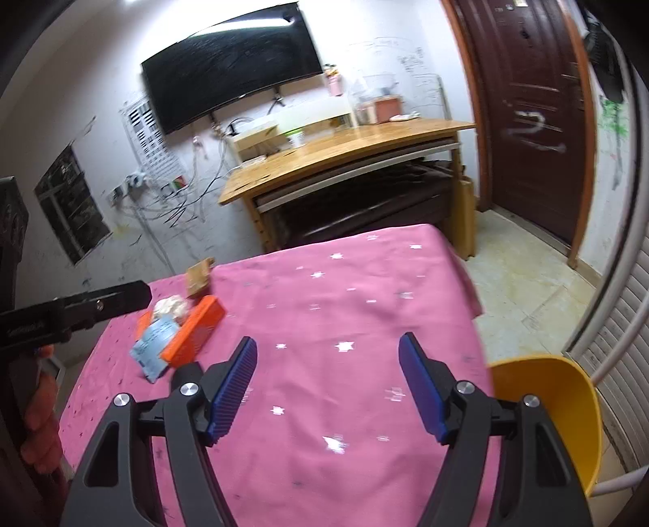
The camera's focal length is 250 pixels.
Q1. Could you estimate how far point x=352, y=106 is from the camera?
A1. 123cm

Q2. Could you estimate how far point x=129, y=306 is from the camera?
A2. 11cm

Q3. Could you estimate how far point x=241, y=376 is from the camera?
A3. 9cm

Q4. Could you estimate how far point x=282, y=206 is from the camera?
A4. 126cm

